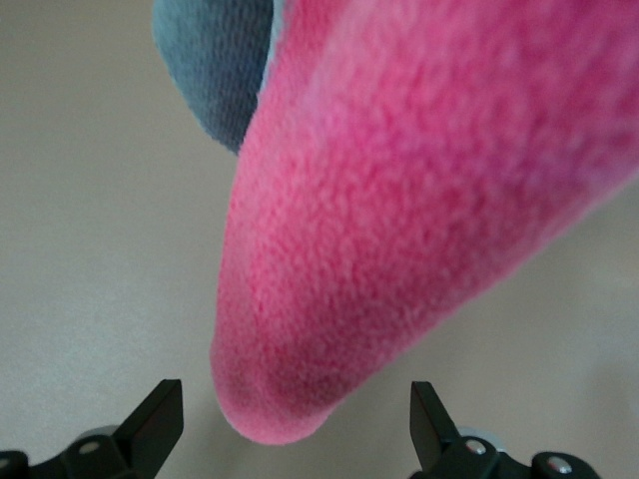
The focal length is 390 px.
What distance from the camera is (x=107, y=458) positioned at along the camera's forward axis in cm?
10.0

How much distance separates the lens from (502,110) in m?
0.070

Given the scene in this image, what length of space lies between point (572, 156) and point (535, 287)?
0.396m

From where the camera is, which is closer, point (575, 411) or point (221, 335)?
point (221, 335)

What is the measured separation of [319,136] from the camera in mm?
88

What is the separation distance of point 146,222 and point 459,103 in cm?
28.8

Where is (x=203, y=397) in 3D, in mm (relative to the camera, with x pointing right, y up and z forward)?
(-88, -113, 284)

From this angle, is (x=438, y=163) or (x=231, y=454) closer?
(x=438, y=163)

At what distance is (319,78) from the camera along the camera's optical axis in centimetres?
8.5

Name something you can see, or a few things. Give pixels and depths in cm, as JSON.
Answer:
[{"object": "pink towel", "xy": [399, 191], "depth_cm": 8.4}]

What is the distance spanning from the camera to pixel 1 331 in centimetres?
25.8

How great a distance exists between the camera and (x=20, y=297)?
266 millimetres

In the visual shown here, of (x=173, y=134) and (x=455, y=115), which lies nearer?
(x=455, y=115)

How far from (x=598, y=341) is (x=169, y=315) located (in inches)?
17.40

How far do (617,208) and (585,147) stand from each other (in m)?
0.546

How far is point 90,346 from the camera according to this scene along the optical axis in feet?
0.889

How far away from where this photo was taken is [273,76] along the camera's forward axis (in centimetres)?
9.4

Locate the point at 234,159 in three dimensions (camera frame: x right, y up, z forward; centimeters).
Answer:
(-8.0, 7.6, 34.8)
